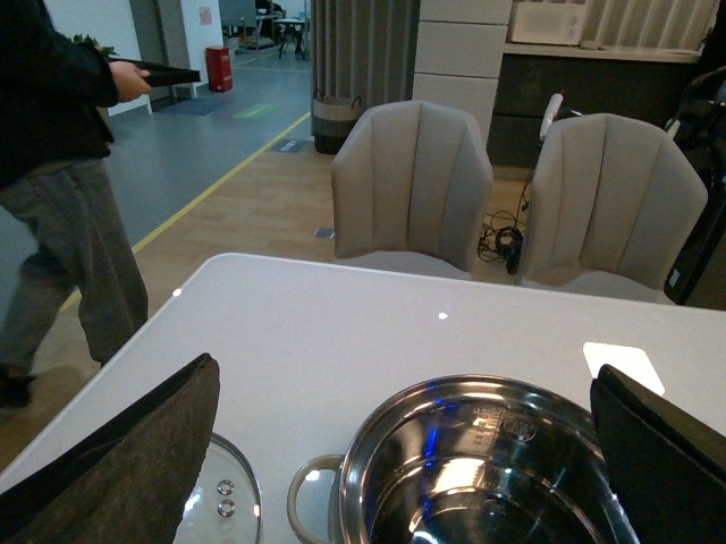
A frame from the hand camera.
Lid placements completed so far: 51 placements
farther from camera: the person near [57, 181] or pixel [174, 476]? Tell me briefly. Looks like the person near [57, 181].
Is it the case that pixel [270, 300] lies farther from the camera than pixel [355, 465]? yes
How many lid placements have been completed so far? 51 placements
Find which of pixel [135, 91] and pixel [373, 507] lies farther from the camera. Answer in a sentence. Pixel [135, 91] is the farther one.
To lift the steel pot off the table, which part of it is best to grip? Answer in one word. Handle
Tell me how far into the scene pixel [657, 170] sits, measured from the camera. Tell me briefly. Close to 1.302 m.
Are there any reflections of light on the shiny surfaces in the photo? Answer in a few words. Yes, several bright reflections
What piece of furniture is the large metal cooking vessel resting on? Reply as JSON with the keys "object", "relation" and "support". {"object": "metal pot", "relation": "on", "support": "white table"}
